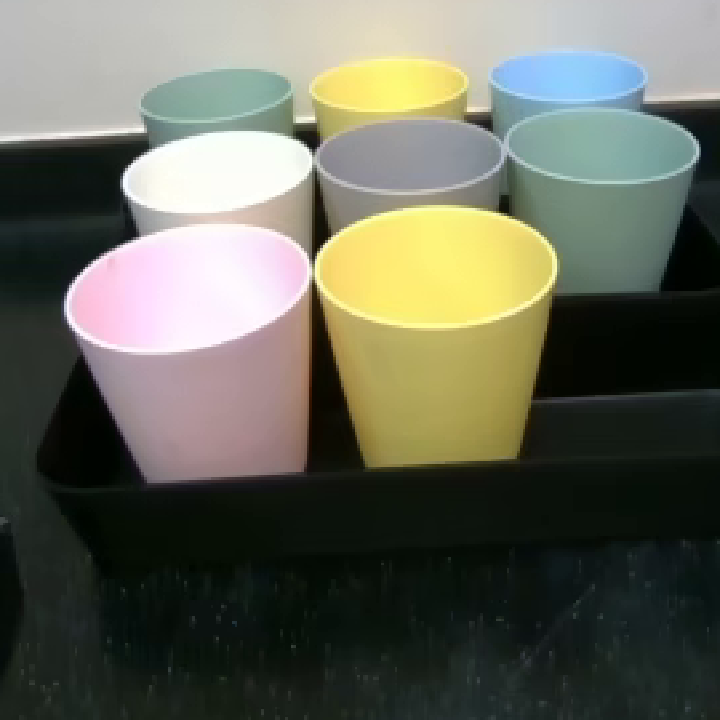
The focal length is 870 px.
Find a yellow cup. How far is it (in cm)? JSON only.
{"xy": [436, 273], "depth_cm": 31.8}
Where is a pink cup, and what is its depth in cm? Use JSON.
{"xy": [185, 302], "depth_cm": 31.1}
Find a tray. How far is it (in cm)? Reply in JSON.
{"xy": [697, 409], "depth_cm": 34.7}
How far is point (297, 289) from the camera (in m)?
0.29
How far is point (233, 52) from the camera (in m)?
0.50
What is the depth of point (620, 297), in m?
0.33
